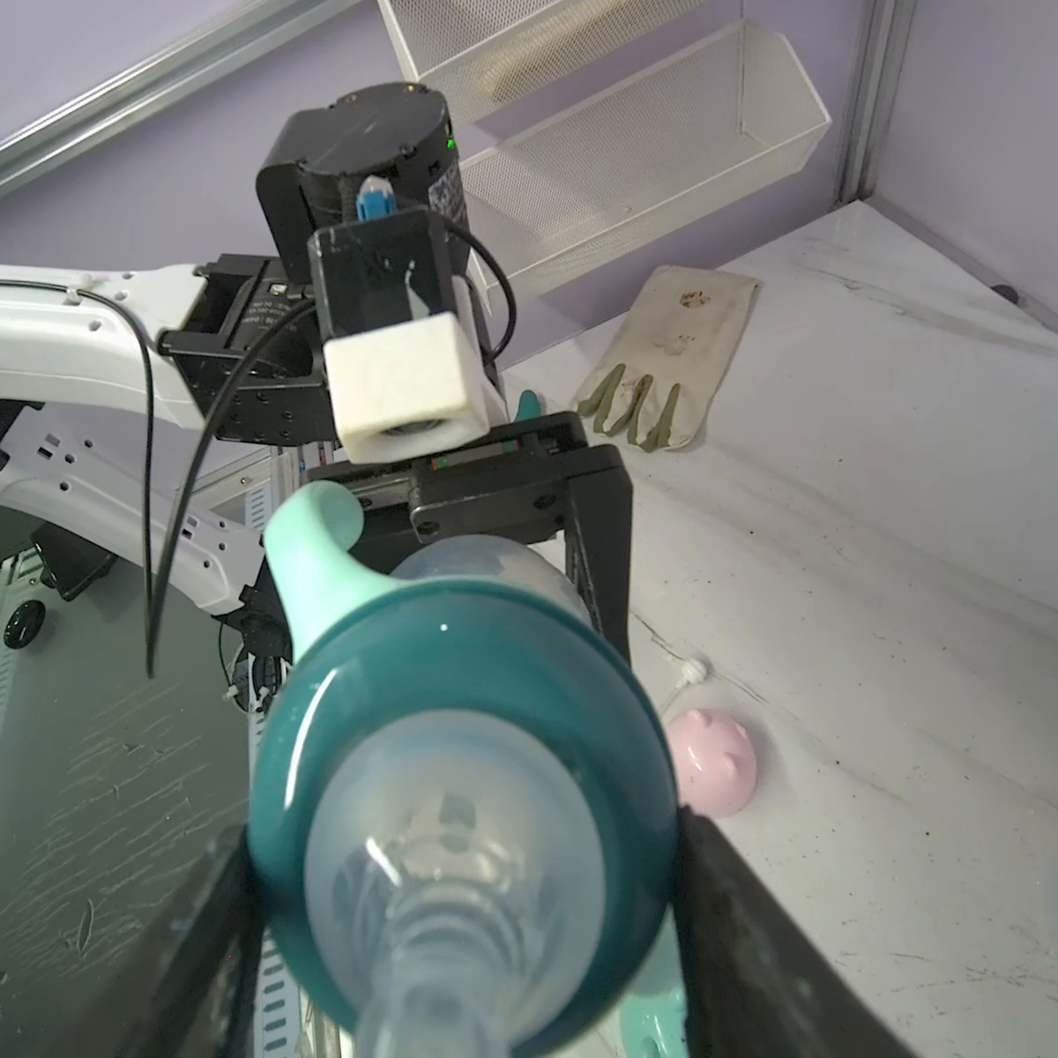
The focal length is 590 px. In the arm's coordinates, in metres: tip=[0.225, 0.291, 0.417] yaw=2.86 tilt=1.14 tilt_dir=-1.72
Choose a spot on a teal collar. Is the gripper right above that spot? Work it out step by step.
Teal collar: at (465, 715)
Where the gripper would land: (461, 855)
Offset right in the picture: about 0.009 m
Offset up in the picture: about 0.010 m
Picture right, in the arm's axes = (cos(yaw), sin(yaw)) = (cos(2.86), sin(2.86)) = (-0.961, 0.278)
Picture up, in the arm's axes = (-sin(yaw), cos(yaw)) = (-0.278, -0.961)
Move = offset right * picture right + offset up * picture up = 0.009 * (-0.961, 0.278) + 0.010 * (-0.278, -0.961) = (-0.011, -0.007) m
New position = tip + move = (0.225, 0.291) + (-0.011, -0.007) = (0.214, 0.284) m
Distance to move = sqrt((-0.011)^2 + (-0.007)^2) = 0.013 m
Lined up (within 0.02 m)? 0.013 < 0.02, so yes
